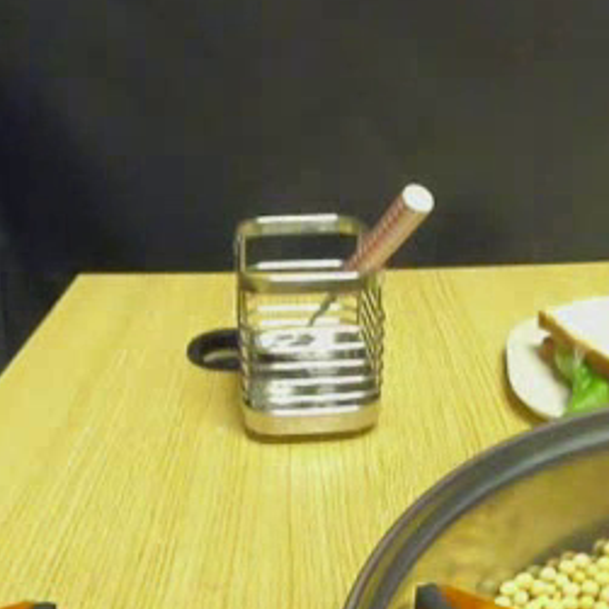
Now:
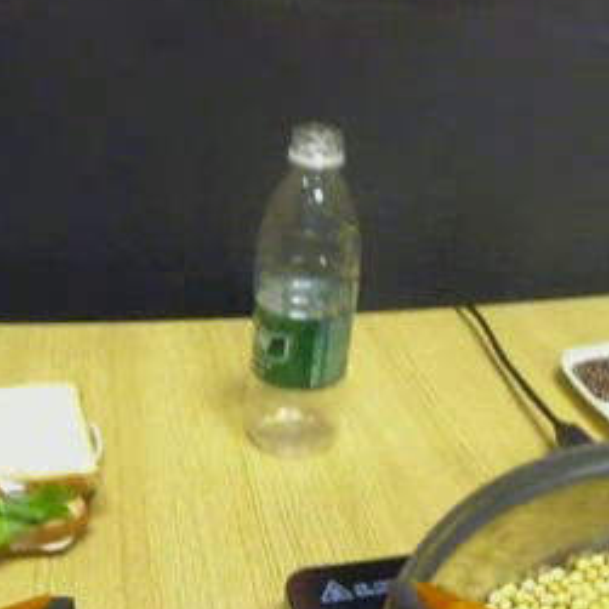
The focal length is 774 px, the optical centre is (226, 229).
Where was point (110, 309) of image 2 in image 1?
[591, 256]
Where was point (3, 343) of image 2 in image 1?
[533, 278]
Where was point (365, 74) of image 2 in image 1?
out of view
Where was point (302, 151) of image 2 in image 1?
out of view
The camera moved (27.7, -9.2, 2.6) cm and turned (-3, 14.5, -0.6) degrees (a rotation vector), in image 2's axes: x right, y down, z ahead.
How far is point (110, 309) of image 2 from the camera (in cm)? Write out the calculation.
In image 1: (591, 256)
Lens distortion: too large to triangulate
Estimated depth ≈ 72.5 cm
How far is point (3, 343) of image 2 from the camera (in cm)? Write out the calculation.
In image 1: (533, 278)
Lens distortion: too large to triangulate
Estimated depth ≈ 61.6 cm
